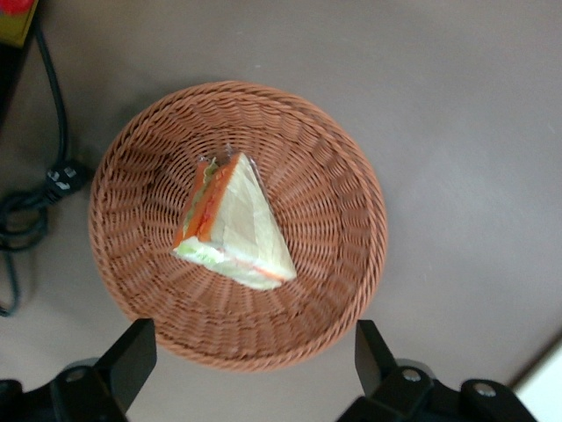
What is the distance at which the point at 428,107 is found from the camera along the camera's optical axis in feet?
1.12

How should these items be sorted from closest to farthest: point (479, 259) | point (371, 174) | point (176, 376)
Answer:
point (371, 174) < point (479, 259) < point (176, 376)

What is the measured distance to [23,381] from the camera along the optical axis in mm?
452

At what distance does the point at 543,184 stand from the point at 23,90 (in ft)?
1.83

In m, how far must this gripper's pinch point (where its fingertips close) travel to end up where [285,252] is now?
0.18

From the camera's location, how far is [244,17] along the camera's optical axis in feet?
1.09

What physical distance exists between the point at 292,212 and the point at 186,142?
5.17 inches

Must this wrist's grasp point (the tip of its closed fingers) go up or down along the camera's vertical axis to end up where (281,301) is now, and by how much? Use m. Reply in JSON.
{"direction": "down", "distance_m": 0.046}

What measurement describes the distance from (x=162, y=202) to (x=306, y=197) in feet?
0.50

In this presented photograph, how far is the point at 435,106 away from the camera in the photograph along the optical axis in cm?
34.1

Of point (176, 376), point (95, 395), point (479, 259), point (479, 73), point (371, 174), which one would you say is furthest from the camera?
point (176, 376)

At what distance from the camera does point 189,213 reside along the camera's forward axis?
28.3cm

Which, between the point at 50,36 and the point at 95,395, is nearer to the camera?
the point at 95,395

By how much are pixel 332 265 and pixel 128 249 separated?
221 mm

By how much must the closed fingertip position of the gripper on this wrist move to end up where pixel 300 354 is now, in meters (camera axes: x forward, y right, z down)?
(0.193, 0.030, 0.094)

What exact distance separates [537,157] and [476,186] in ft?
0.21

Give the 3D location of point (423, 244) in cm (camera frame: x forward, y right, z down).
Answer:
(37.5, 15.5, 3.2)

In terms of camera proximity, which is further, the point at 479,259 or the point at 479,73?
the point at 479,259

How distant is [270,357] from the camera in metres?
0.36

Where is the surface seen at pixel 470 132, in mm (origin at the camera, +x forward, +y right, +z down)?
(345, 190, -85)

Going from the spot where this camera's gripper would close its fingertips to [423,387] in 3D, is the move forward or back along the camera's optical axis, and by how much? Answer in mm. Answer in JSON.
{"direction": "back", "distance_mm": 65}

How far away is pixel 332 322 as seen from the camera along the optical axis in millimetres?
349

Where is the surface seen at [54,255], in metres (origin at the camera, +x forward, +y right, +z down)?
(0.405, -0.275, 0.048)

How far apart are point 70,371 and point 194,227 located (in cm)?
16.0

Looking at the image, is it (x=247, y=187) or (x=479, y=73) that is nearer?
(x=247, y=187)

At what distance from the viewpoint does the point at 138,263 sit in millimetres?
373

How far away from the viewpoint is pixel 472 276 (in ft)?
1.25
